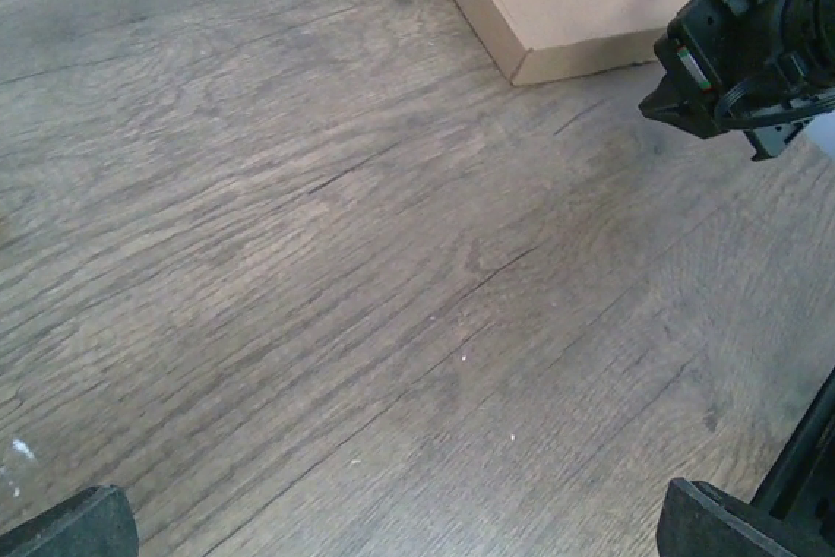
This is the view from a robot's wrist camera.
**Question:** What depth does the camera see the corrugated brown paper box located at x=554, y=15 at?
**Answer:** From the lens, the corrugated brown paper box located at x=554, y=15 is about 42 cm away.

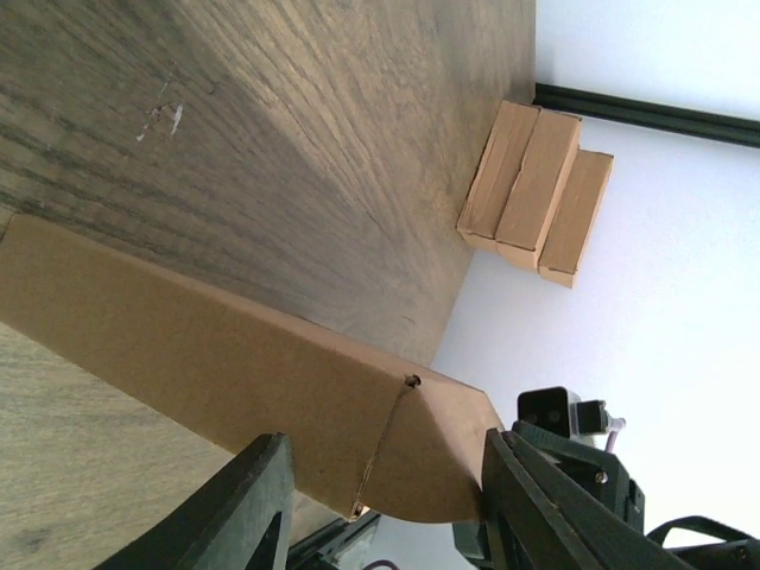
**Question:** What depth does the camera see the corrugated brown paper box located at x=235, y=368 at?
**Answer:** From the lens, the corrugated brown paper box located at x=235, y=368 is about 11 cm away.

